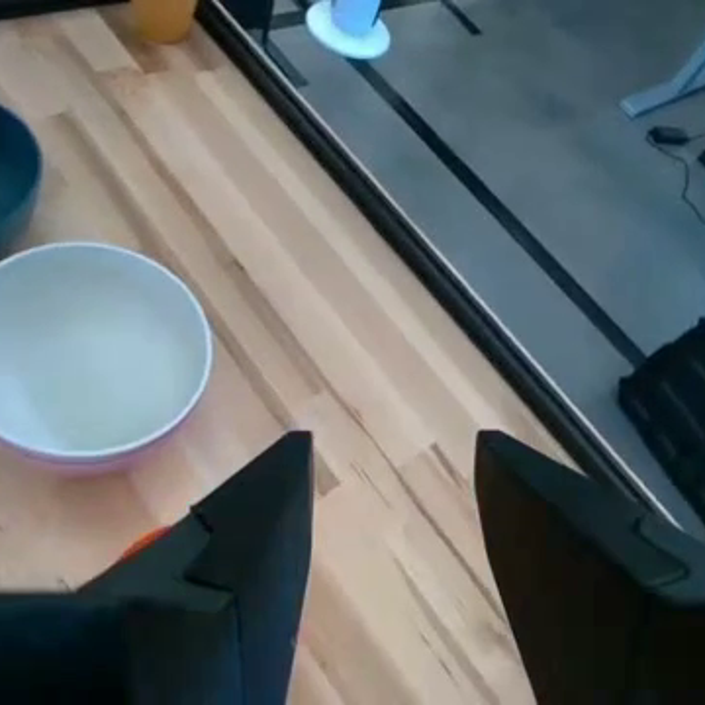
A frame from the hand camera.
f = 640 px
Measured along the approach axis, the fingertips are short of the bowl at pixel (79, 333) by 31.6 cm.
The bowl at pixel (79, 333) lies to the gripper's left.
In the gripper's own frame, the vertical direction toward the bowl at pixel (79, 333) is down.
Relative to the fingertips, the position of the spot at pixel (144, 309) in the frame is higher.
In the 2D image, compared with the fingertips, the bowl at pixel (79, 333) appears higher.
